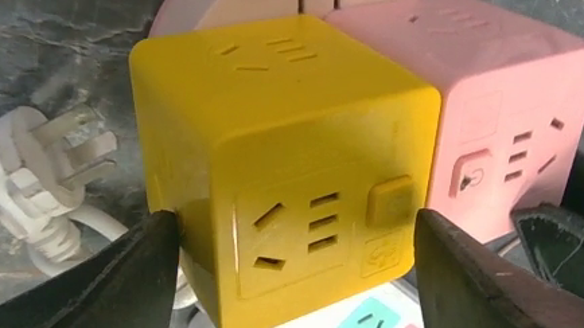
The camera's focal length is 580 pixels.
[request] Suppose the frame were flipped horizontally; would the yellow cube at (287, 120) then be rightward of the pink socket cube at (509, 67)?
[reply] yes
[request] Suppose a robot labels objects in order along a horizontal pass, and the pink socket cube at (509, 67) gets a later label than the yellow cube at (287, 120). Did it start at the right or left?
[reply] left
